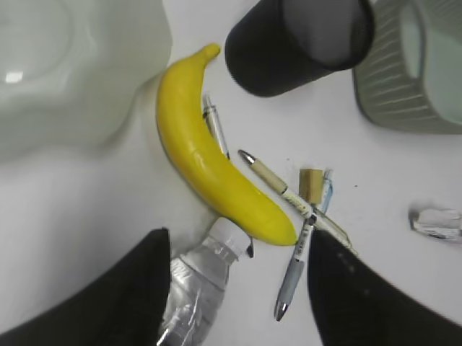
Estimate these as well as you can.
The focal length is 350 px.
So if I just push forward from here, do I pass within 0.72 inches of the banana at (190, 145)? Nope.
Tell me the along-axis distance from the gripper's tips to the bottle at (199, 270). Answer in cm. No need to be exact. 11
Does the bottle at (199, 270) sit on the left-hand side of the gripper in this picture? Yep.
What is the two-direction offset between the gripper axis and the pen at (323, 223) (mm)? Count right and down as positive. 80, 95
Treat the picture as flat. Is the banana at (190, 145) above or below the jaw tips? Above.
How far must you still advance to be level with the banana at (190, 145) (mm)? 145
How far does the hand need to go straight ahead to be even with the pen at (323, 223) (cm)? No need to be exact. 18
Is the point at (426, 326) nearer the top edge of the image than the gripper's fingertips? Nope.
